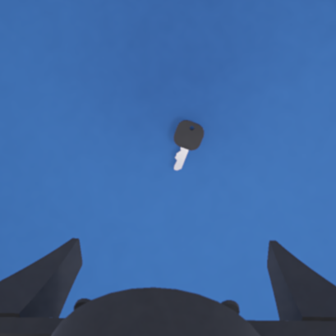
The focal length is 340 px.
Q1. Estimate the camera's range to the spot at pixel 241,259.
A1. around 0.333m

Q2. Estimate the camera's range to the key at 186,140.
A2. around 0.294m

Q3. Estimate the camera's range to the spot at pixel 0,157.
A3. around 0.321m

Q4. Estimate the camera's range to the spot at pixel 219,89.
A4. around 0.280m

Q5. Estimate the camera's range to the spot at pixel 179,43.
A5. around 0.272m

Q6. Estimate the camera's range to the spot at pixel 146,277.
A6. around 0.351m

